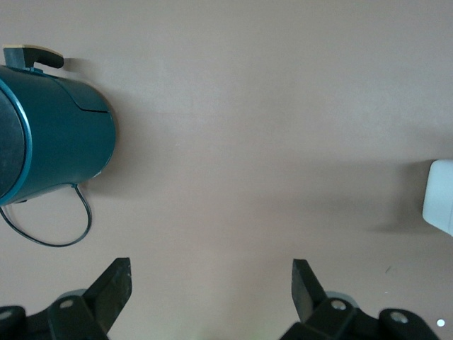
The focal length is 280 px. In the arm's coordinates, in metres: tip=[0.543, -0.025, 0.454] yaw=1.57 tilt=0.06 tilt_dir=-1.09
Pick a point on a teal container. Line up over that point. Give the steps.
Teal container: pixel (53, 146)
Spot straight below the gripper: (234, 177)
Gap right in the image: about -0.273 m
Gap up in the image: about 0.080 m
Image right, in the arm's axes = (cos(yaw), sin(yaw)) = (cos(1.57), sin(1.57)) = (0.001, 1.000)
Image up, in the arm's axes = (-sin(yaw), cos(yaw)) = (-1.000, 0.001)
Move = gap right * image right + gap up * image up = -0.273 * (0.001, 1.000) + 0.080 * (-1.000, 0.001) = (-0.080, -0.273) m
Target = tip + move = (0.543, -0.025) + (-0.080, -0.273) = (0.463, -0.298) m
Distance to move = sqrt((-0.080)^2 + (-0.273)^2) = 0.284 m
Lined up to begin with (within 0.02 m)? 0.284 >= 0.02, so no
